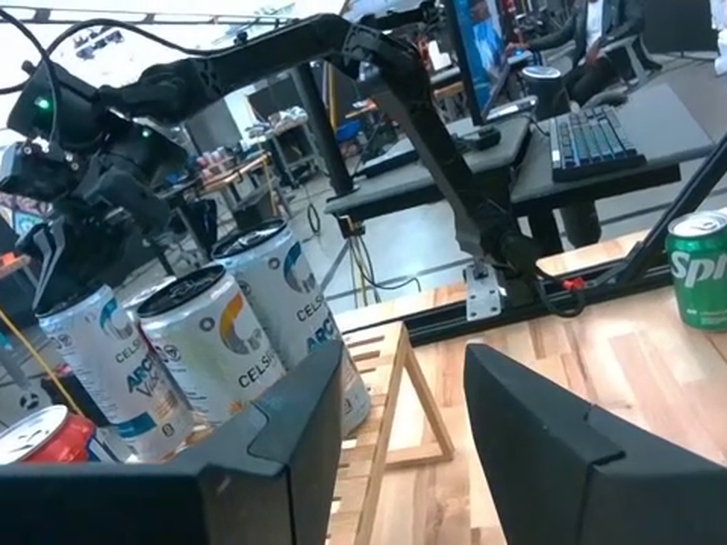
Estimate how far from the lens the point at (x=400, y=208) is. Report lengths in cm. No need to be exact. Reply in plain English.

Seen from the camera, the point at (x=400, y=208) lies at a depth of 113 centimetres.

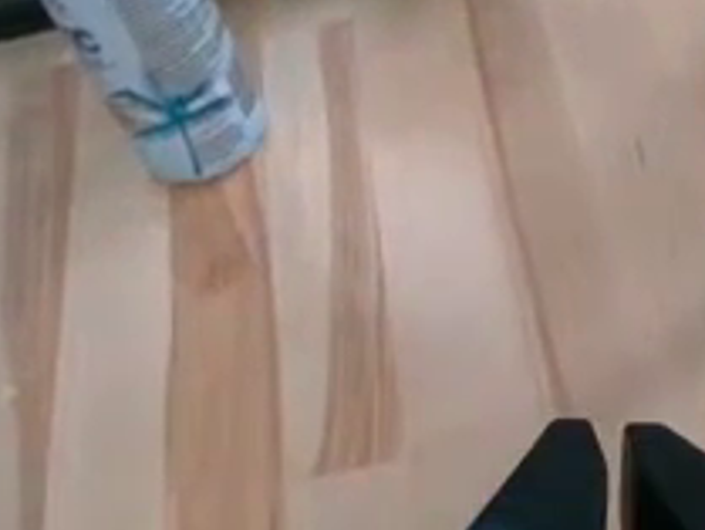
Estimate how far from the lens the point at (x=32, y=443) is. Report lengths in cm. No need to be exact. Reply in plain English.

Seen from the camera, the point at (x=32, y=443) lies at a depth of 42 centimetres.

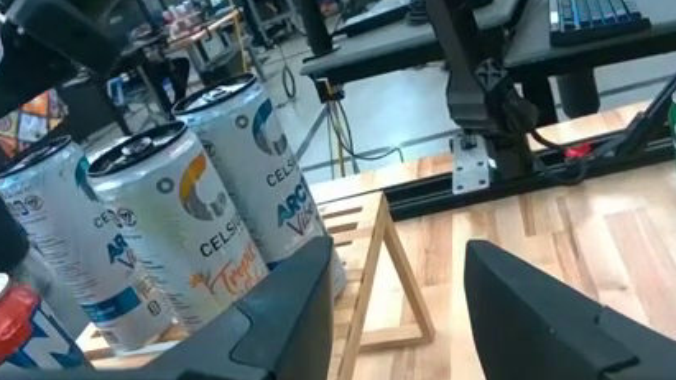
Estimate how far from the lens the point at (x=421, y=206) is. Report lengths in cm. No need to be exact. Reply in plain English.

Seen from the camera, the point at (x=421, y=206) lies at a depth of 74 centimetres.

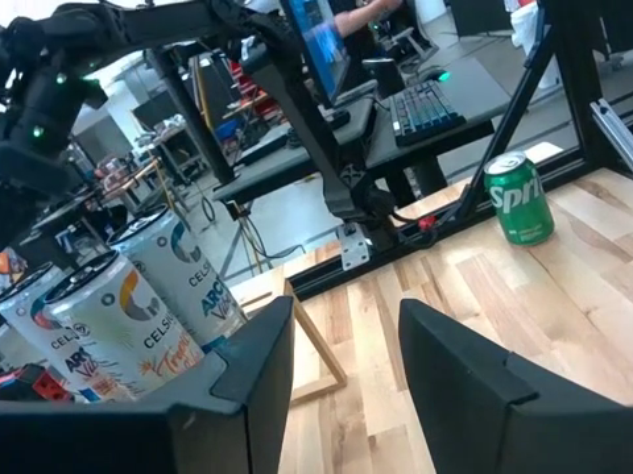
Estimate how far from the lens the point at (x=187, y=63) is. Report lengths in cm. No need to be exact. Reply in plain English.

Seen from the camera, the point at (x=187, y=63) lies at a depth of 115 centimetres.

